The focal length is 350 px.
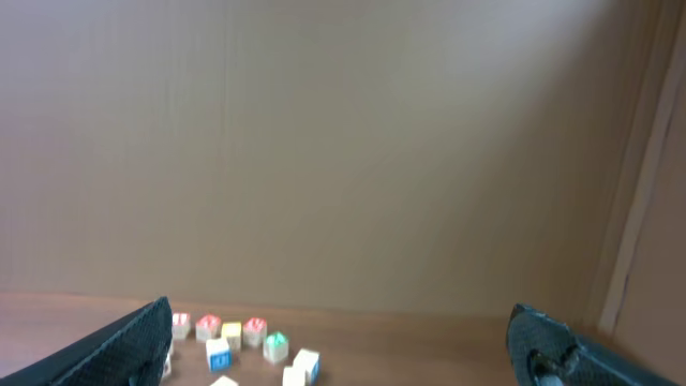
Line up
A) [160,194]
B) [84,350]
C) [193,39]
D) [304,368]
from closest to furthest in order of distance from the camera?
1. [84,350]
2. [304,368]
3. [193,39]
4. [160,194]

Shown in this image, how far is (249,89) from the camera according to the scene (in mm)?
606

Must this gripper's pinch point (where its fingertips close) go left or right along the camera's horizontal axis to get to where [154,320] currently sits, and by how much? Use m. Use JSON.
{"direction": "left", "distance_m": 0.046}

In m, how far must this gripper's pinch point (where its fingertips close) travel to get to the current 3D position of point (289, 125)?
0.555

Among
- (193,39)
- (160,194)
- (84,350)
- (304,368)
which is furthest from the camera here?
(160,194)

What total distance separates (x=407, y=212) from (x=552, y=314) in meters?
0.374

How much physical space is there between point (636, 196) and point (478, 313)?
1.197ft

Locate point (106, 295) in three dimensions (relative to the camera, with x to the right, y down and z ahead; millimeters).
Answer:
(-478, 212, 706)

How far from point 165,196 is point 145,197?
0.040 meters

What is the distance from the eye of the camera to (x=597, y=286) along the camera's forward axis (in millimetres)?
690

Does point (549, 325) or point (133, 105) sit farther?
point (133, 105)

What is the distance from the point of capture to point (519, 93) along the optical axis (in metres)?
0.606

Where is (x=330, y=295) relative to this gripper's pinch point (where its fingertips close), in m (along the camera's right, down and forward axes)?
(-0.018, 0.173, 0.604)

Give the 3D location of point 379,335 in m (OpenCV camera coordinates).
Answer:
(0.073, 0.259, 0.627)

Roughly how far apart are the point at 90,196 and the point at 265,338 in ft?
1.407

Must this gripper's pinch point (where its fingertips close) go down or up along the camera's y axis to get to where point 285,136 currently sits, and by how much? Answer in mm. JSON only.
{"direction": "up", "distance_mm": 134}

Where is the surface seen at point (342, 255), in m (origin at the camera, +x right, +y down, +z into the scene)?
(0.005, 0.124, 0.679)

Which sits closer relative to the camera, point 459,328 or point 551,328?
point 551,328

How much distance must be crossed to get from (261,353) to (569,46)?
2.391ft

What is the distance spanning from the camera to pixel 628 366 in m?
0.062

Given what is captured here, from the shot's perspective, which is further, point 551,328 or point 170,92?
point 170,92

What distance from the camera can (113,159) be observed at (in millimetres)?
639

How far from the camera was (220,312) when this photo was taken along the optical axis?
673 millimetres

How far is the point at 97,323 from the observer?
618 millimetres

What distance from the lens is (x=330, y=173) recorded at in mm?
641

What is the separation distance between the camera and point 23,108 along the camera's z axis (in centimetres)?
61.8

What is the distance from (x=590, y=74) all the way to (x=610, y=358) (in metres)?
0.699
